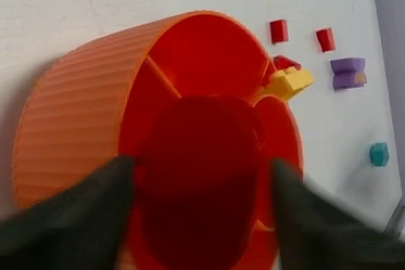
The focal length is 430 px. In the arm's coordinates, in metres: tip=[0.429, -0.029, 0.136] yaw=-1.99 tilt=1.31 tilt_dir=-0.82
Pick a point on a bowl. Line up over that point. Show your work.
Bowl: at (74, 125)
Going straight down, the gripper lands at: (197, 164)
Gap right in the image ~ -0.017 m
Gap up in the image ~ 0.016 m
Image right, in the arm's axes = (cos(yaw), sin(yaw)) = (cos(-1.99), sin(-1.99)) = (-0.407, -0.913)
Image up, in the arm's axes = (-sin(yaw), cos(yaw)) = (0.913, -0.407)
Move = gap right * image right + gap up * image up = -0.017 * (-0.407, -0.913) + 0.016 * (0.913, -0.407) = (0.022, 0.009) m
Target = tip + move = (0.429, -0.029) + (0.022, 0.009) = (0.451, -0.020) m
Length of the move = sqrt(0.022**2 + 0.009**2) = 0.024 m
Lined up to begin with (within 0.02 m)? 0.024 >= 0.02, so no
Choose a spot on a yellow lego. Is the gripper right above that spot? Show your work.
Yellow lego: at (288, 80)
Going straight down, the gripper lands at: (197, 164)
Gap right in the image ~ 0.082 m
Gap up in the image ~ 0.051 m
Image right, in the arm's axes = (cos(yaw), sin(yaw)) = (cos(-1.99), sin(-1.99)) = (-0.407, -0.913)
Image up, in the arm's axes = (-sin(yaw), cos(yaw)) = (0.913, -0.407)
Move = gap right * image right + gap up * image up = 0.082 * (-0.407, -0.913) + 0.051 * (0.913, -0.407) = (0.013, -0.096) m
Target = tip + move = (0.429, -0.029) + (0.013, -0.096) = (0.442, -0.125) m
Length of the move = sqrt(0.013**2 + (-0.096)**2) = 0.097 m
Lined up (within 0.02 m)? 0.097 >= 0.02, so no
